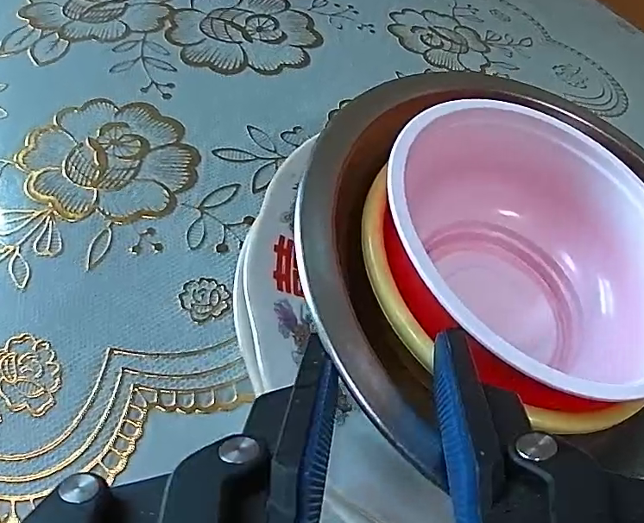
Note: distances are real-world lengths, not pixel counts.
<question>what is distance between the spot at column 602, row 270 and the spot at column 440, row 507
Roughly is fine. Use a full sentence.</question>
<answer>As the crow flies, the spot at column 602, row 270 to the spot at column 440, row 507 is 11 cm.</answer>
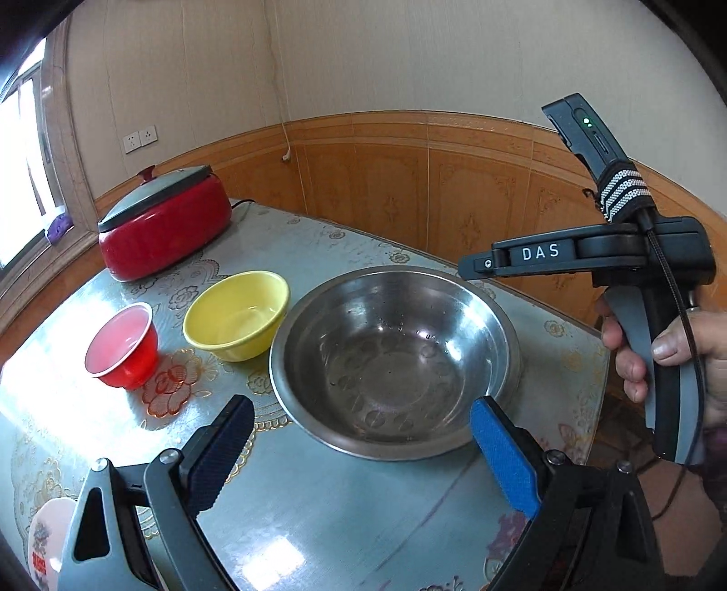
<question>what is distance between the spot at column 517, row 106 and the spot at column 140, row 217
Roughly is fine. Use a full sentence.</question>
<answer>As the crow flies, the spot at column 517, row 106 to the spot at column 140, row 217 is 103 cm.</answer>
